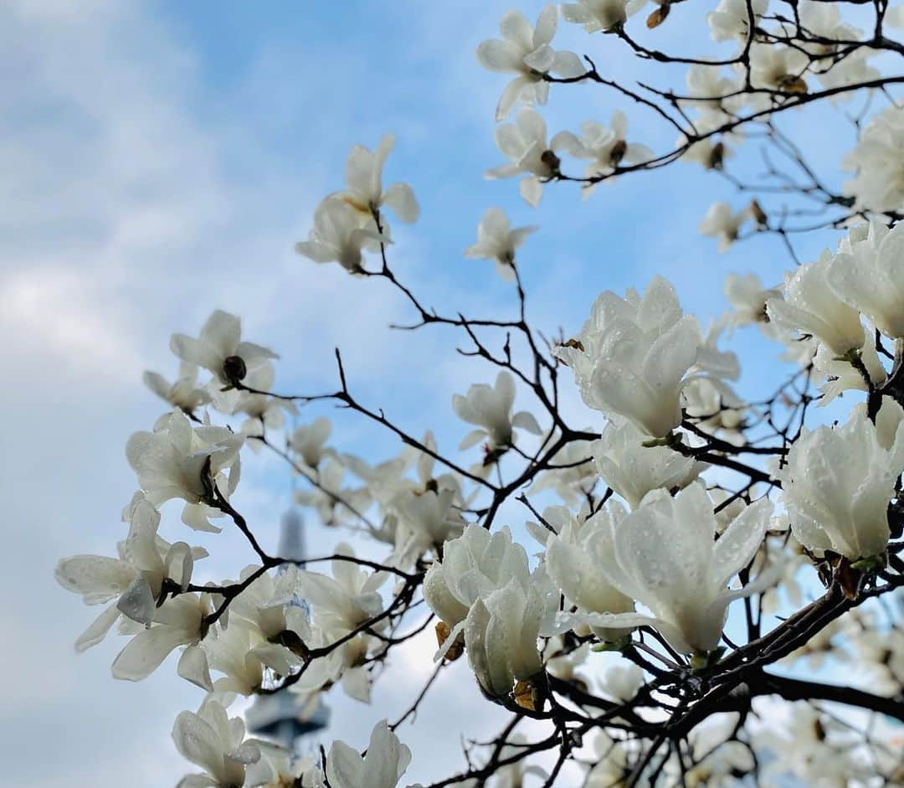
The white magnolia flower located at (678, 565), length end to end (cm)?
Roughly 13.0 cm.
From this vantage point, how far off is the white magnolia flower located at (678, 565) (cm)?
Roughly 73.3 cm.
